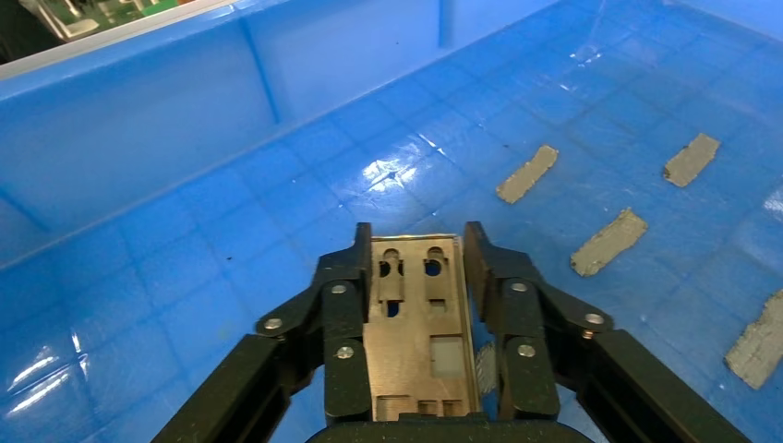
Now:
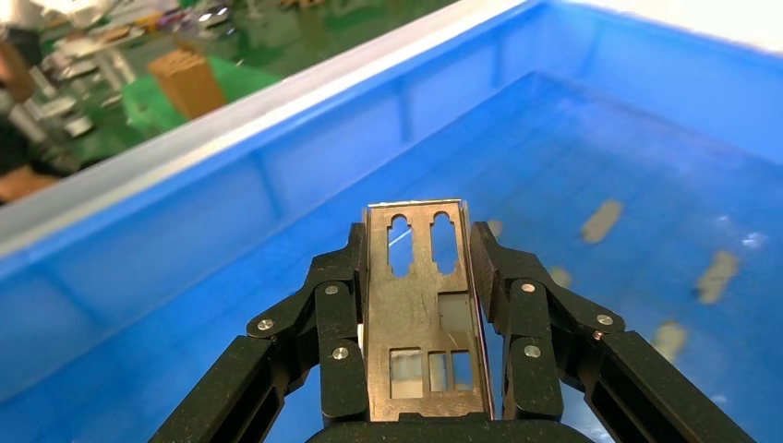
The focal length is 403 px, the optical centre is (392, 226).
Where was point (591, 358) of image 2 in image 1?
on the gripper
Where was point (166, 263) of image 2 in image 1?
[126, 162]
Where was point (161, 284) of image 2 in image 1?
[120, 189]
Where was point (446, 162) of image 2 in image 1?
[489, 77]
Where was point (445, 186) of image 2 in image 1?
[485, 106]
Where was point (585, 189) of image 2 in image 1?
[668, 120]
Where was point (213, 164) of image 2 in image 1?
[185, 33]
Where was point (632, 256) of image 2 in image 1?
[729, 205]
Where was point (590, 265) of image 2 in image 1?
[671, 212]
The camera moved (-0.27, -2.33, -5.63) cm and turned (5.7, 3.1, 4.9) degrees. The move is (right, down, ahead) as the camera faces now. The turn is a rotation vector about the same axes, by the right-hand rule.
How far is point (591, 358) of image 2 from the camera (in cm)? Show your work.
Same point in image 1: it moves with the camera, so can't triangulate
Depth by eye ≈ 10.1 cm
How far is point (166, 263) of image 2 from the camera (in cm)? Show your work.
Same point in image 1: (126, 162)
Lens distortion: small
Without the rotation = (126, 162) rotated by (-5.7, -3.1, -4.9) degrees = (93, 225)
Parallax in x = 93 - 166 = -73 px
Pixels from centre = 93 - 392 = -299 px
Depth = (focal length · move right - pixels from centre · move ahead) / parallax = (403 · (-0.27) - (-299) · (-5.63)) / (-73) = (-108.81 - 1683.37) / (-73) = -1792.18 / (-73) = 24.6 cm
